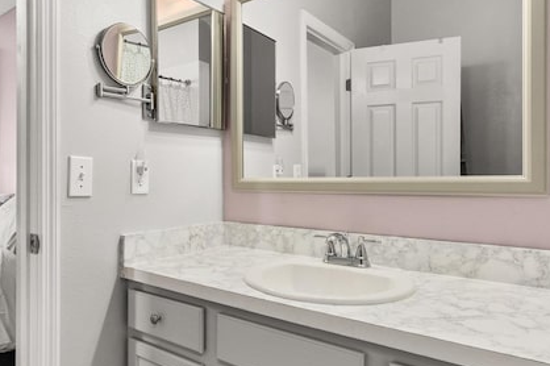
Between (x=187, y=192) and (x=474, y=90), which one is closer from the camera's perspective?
(x=474, y=90)

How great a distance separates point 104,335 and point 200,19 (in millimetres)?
1154

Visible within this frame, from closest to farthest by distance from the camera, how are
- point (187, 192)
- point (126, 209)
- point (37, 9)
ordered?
1. point (37, 9)
2. point (126, 209)
3. point (187, 192)

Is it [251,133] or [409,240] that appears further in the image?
[251,133]

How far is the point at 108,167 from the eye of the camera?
49.1 inches

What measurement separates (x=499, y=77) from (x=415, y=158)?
300mm

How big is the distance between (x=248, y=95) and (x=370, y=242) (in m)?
0.71

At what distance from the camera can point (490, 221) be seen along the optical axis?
1249 millimetres

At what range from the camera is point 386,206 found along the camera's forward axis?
1406 mm

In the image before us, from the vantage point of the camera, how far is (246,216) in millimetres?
1689

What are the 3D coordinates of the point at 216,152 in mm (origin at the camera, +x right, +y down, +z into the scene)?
(-239, -123, 1691)

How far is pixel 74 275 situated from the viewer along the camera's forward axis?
1.15 metres

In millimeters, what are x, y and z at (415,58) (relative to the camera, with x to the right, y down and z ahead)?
(412, -373, 1352)

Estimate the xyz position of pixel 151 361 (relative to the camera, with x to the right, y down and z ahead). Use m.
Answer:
(-0.37, 0.53, 1.22)

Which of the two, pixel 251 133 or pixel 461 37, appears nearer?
pixel 461 37

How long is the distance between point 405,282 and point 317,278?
0.30 meters

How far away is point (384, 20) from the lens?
4.60 ft

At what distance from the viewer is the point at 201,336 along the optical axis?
1.11 m

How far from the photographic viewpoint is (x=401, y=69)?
1.37 metres

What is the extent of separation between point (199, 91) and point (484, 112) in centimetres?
92

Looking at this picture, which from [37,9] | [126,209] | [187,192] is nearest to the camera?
[37,9]

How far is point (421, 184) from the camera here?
52.4 inches

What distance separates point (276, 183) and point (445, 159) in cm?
57
